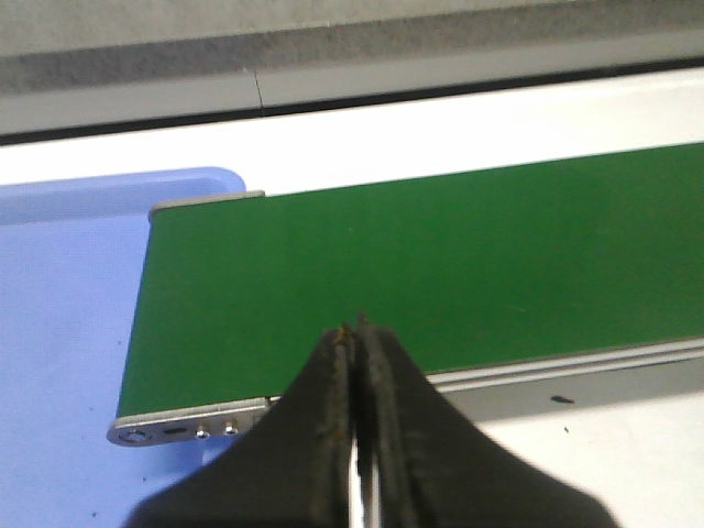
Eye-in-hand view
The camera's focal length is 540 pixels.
As the crow flies, the spot at [195, 83] to the blue tray at [66, 330] is 0.233 metres.
Along the camera's viewing axis, the blue tray at [66, 330] is 0.367 metres out.
By my estimate, the spot at [433, 40] is 0.466 metres from the camera.
Going straight from the spot at [393, 63] to the spot at [433, 40] covers 0.040 metres.
By my estimate, the spot at [684, 107] is 0.490 metres from the camera.
In the real scene, the spot at [510, 418] and the spot at [95, 41] are separated by 0.417 metres, point to point.
The range from the camera to the spot at [393, 63] is 0.482 metres.
